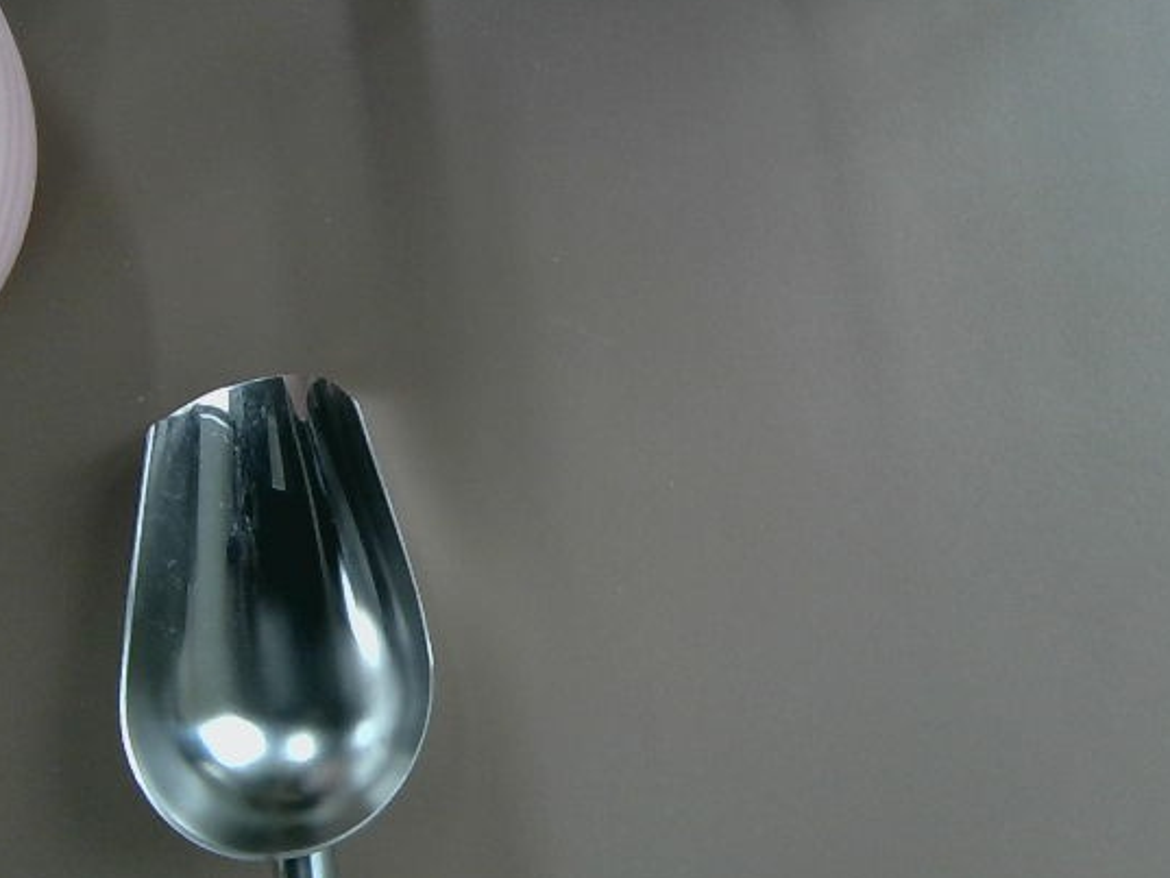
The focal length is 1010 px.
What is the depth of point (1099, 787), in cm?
33.5
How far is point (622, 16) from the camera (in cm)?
34.2
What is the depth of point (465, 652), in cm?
34.3
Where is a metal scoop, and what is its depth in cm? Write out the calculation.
Pixel: (275, 689)
Endpoints: (275, 377), (275, 859)
Size in the image = 859 − 377 = 482 px
True size ≈ 14.8 cm
Depth = focal length × true size / size in the image = 1010 × 14.8 / 482 = 31.0 cm
